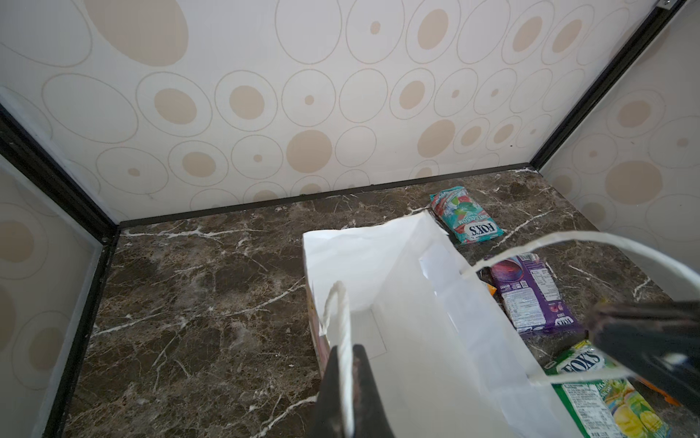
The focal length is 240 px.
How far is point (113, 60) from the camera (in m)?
0.338
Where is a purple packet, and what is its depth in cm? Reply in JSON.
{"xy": [536, 307], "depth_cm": 46.0}
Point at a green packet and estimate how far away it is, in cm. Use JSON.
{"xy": [609, 409], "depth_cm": 36.3}
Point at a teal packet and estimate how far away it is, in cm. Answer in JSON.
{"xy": [463, 215], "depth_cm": 56.3}
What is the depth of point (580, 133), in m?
0.711
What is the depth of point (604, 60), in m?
0.603
